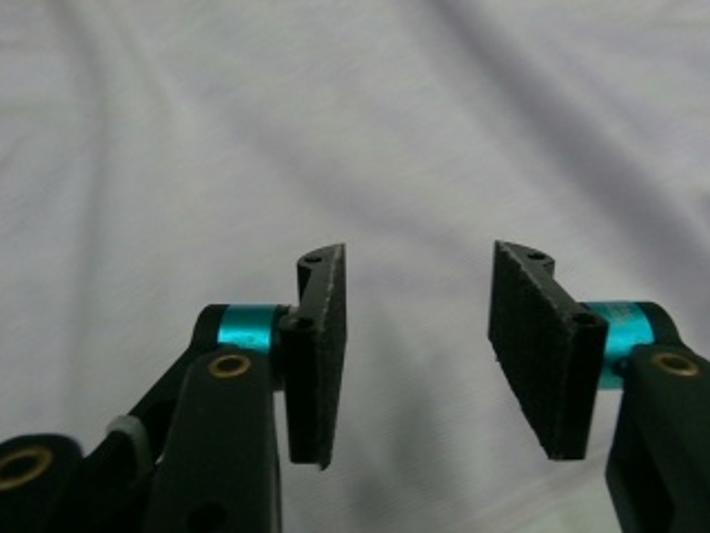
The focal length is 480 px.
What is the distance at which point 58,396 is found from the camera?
5.92 inches

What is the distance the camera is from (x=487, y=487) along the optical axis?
0.432 ft

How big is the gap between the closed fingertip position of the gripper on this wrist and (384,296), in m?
0.052

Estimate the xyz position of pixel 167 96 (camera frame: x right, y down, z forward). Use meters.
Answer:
(-0.085, -0.077, 0.222)

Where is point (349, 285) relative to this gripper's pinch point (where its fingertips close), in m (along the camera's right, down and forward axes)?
(-0.014, 0.000, 0.055)

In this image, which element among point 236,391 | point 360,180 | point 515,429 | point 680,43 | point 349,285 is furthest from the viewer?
point 680,43

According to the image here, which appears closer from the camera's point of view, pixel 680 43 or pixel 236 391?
pixel 236 391

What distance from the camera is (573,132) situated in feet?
0.662

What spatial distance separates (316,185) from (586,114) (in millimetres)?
123

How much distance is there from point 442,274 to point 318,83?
0.113 metres

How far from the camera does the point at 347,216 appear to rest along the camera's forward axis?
182mm

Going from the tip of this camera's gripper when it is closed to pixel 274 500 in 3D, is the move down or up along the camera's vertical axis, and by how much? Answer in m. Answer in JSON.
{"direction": "down", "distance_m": 0.018}

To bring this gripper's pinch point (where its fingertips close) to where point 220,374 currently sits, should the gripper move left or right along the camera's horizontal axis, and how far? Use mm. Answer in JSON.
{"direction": "left", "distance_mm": 31}

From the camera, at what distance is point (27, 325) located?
164 mm

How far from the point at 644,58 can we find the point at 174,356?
0.245 m

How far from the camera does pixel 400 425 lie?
0.141 metres

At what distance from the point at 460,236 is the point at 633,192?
73mm

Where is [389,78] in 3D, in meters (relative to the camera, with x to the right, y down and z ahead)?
(0.016, -0.087, 0.222)

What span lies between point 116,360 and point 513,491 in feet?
0.415

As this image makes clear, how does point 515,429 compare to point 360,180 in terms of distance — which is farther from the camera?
point 360,180

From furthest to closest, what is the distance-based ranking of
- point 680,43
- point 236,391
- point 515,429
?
point 680,43 → point 515,429 → point 236,391

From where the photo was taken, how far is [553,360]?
76 millimetres

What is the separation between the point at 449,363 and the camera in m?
0.151

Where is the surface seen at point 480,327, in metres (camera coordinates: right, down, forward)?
(0.041, 0.020, 0.157)

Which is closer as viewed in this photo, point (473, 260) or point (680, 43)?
point (473, 260)

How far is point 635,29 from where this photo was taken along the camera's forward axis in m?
0.237
